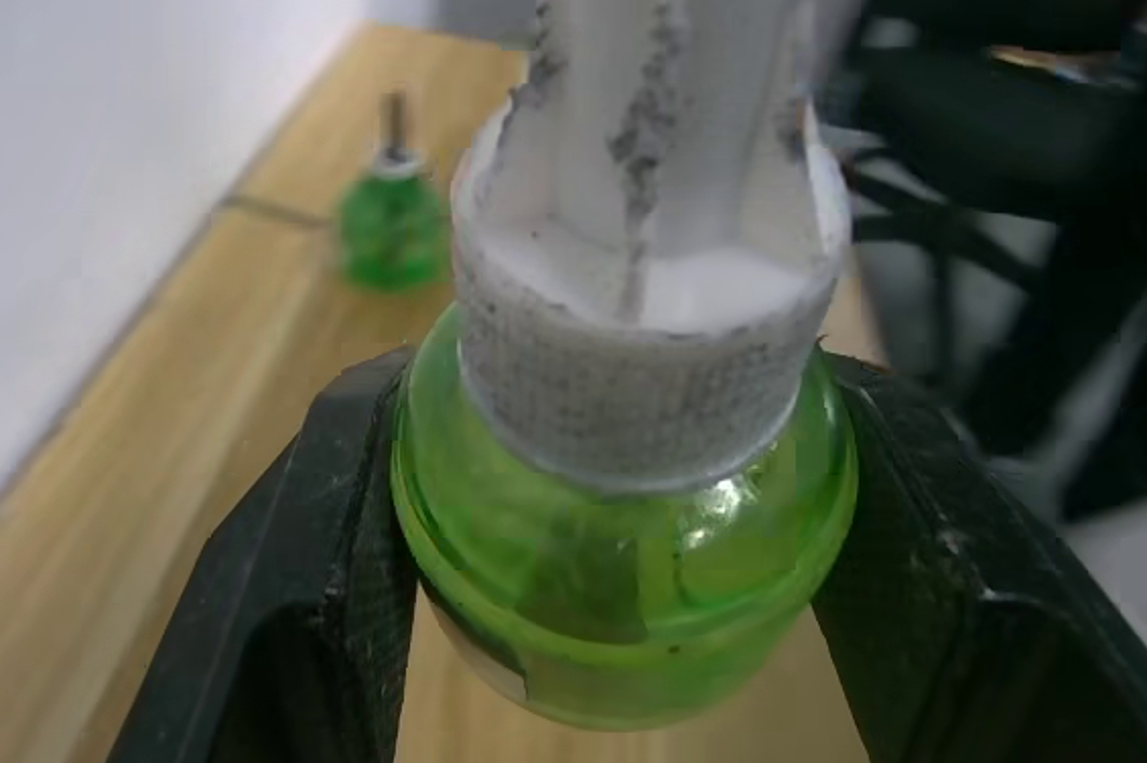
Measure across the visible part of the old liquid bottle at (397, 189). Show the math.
Actual size ≈ 3.4 cm
Opposite edges: (346, 194), (433, 186)
Size in pixels = √((433 − 346)² + (194 − 186)²) = 87 px
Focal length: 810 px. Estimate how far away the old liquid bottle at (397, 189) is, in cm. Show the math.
Depth = focal length × actual size / size in pixels = 810 × 3.4 / 87 = 31.7 cm
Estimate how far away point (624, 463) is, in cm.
5.8
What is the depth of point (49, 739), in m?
0.212
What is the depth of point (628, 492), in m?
0.060
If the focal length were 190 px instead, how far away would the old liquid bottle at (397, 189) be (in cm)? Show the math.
Depth = focal length × actual size / size in pixels = 190 × 3.4 / 87 = 7.4 cm
